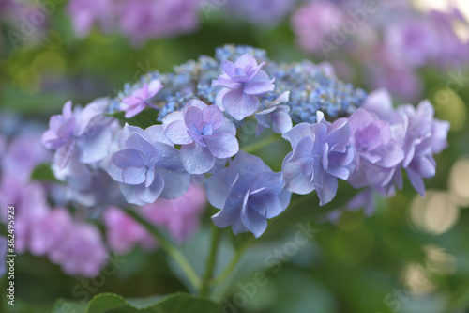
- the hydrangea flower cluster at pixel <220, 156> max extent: 172 mm
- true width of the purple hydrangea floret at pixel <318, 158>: 35 mm
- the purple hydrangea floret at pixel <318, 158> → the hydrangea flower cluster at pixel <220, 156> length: 41 mm
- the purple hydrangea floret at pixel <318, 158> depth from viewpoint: 346 mm
